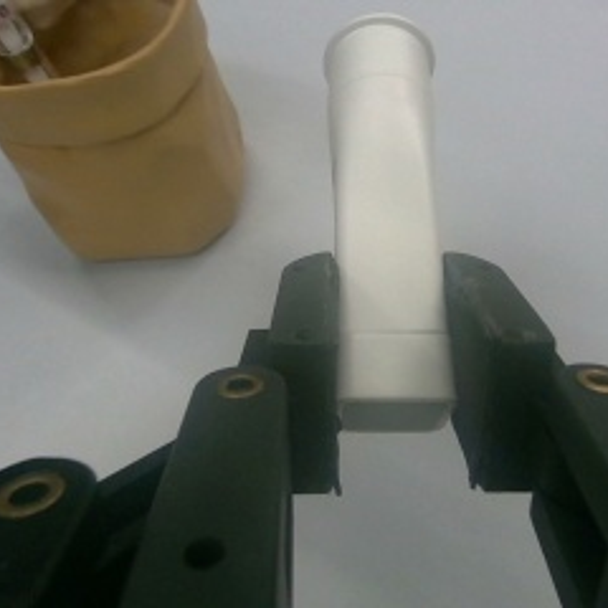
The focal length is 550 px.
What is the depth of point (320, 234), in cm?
20.4
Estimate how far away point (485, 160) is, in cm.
22.1
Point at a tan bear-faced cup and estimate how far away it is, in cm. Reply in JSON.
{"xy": [115, 135], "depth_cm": 15.0}
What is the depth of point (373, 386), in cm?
7.8
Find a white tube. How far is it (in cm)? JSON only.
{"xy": [396, 378], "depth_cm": 7.8}
